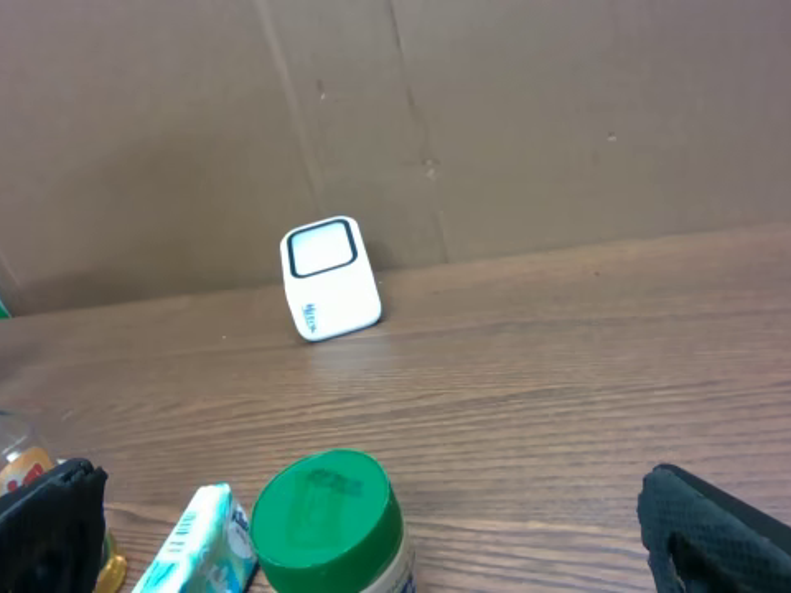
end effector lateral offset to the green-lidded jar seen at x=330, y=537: Left by 23 millimetres.
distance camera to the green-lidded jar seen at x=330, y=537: 219 millimetres.
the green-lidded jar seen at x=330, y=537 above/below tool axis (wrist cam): Down by 111 millimetres.
